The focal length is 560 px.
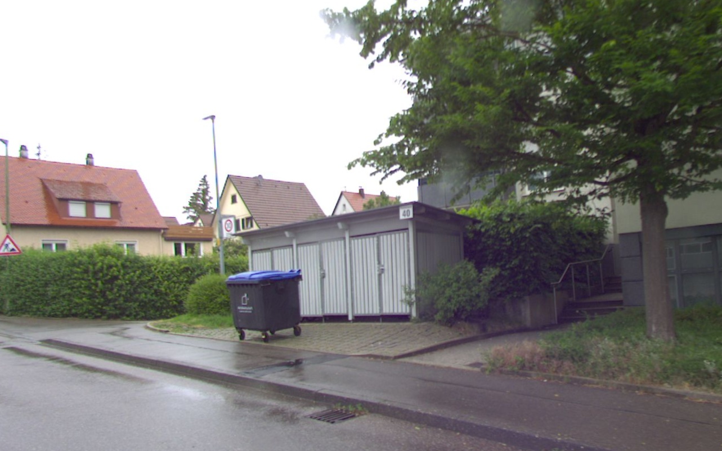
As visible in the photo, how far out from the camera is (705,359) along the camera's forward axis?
18.8ft

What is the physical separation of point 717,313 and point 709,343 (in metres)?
2.91

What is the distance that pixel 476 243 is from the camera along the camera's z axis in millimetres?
13082

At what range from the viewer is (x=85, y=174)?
4475 centimetres

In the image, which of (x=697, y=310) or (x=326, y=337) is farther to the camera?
(x=326, y=337)

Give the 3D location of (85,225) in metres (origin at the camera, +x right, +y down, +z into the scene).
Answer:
(-18.90, 0.08, 40.33)

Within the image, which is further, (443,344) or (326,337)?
(326,337)

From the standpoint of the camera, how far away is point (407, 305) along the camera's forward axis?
10.9m

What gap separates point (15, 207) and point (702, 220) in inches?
1592

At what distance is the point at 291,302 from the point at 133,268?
12.0m

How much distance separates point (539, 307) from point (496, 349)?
11.2 feet

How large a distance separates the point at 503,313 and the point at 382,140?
15.7 ft

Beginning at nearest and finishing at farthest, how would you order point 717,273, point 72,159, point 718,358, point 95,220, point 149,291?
point 718,358 < point 717,273 < point 149,291 < point 95,220 < point 72,159

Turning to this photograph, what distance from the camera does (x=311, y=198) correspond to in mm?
59860

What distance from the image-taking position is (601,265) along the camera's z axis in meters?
15.7

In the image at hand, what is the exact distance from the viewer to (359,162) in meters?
9.39

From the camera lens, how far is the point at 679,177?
6450mm

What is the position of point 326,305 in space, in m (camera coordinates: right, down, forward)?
(-0.76, 1.74, 12.49)

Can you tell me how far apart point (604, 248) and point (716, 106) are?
10.6m

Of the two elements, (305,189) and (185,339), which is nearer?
(185,339)

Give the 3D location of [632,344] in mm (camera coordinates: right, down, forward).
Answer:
(3371, 1430, 6672)

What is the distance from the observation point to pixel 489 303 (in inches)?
399

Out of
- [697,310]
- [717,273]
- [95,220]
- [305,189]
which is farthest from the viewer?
[305,189]
